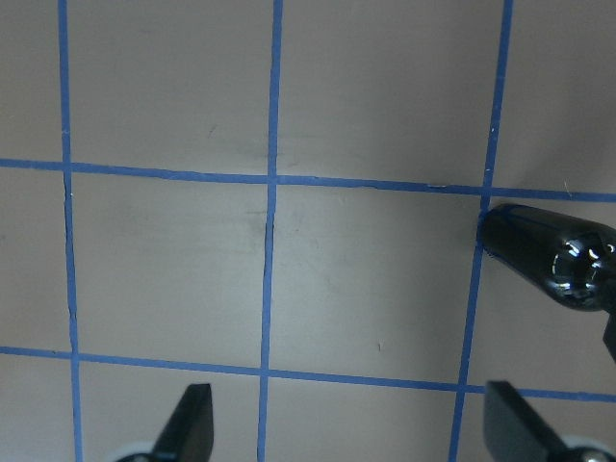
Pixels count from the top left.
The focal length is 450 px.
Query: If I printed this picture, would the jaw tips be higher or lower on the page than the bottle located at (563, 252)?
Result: lower
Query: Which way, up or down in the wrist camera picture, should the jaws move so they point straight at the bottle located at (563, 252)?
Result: up
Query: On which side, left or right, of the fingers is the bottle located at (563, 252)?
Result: right
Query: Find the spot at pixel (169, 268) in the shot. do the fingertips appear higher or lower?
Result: lower
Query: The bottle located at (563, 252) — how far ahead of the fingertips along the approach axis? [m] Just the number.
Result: 0.191
